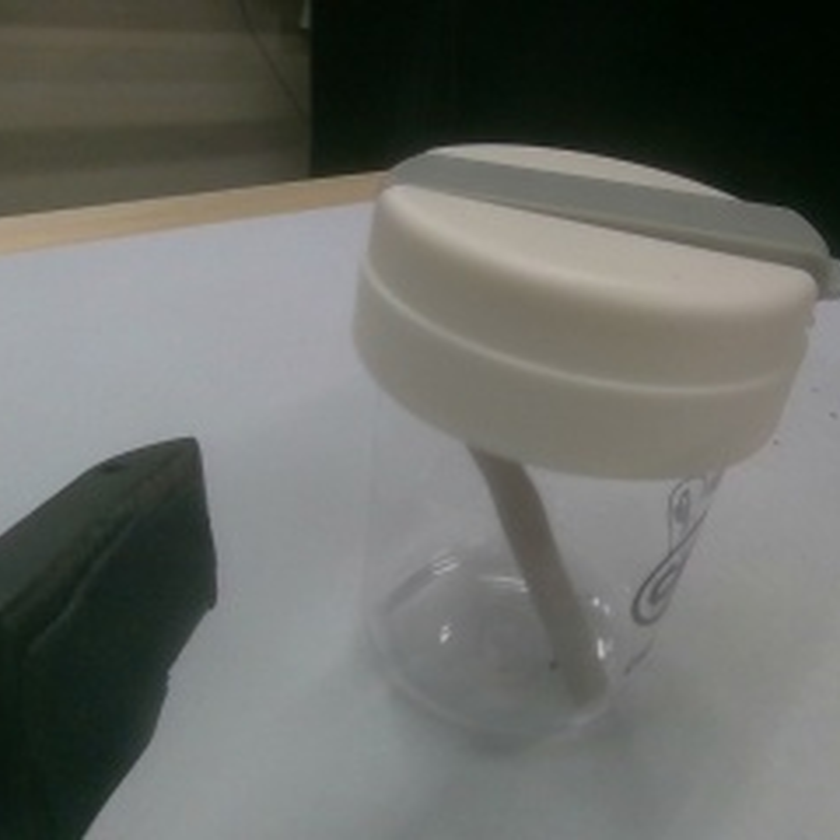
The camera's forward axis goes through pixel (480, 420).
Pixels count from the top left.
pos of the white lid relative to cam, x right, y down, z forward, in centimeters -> (1.5, -1.1, 10.7)
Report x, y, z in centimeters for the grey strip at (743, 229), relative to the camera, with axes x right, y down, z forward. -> (4.5, -3.3, 13.0)
